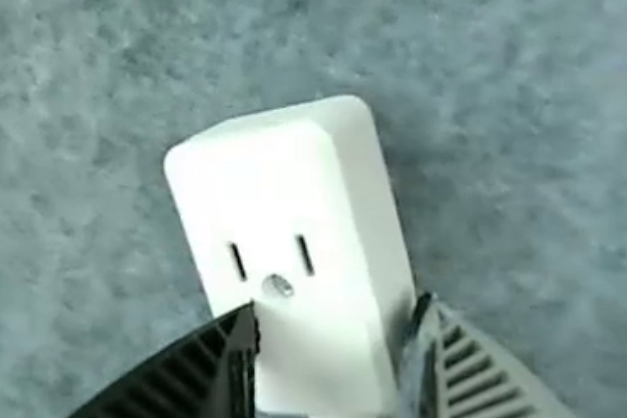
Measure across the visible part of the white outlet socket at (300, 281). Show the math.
Real size ~ 3.4 cm
Edges: (209, 306), (406, 253)
Size in pixels = sqrt((406 - 209)**2 + (306 - 253)**2) = 204 px
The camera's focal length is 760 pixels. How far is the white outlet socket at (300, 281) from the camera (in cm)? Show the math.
Depth = focal length * real size / size in pixels = 760 * 3.4 / 204 = 12.7 cm
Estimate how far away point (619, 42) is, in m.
0.115
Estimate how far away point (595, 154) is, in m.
0.120
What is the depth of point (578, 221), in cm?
12.3
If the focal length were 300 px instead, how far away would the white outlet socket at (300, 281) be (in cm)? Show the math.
Depth = focal length * real size / size in pixels = 300 * 3.4 / 204 = 5.0 cm
